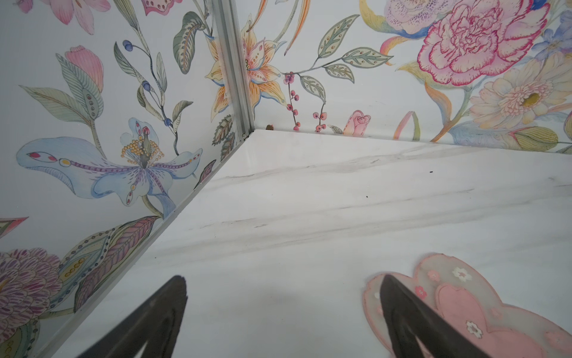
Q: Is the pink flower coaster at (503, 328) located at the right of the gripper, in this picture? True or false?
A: True
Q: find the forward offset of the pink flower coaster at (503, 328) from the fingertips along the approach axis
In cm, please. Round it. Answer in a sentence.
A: Looking down the gripper's axis, the fingertips are behind the pink flower coaster at (503, 328) by 3 centimeters.
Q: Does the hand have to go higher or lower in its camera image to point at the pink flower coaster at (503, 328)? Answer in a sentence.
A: For the jaws to point directly at the pink flower coaster at (503, 328), the camera frame direction is down.
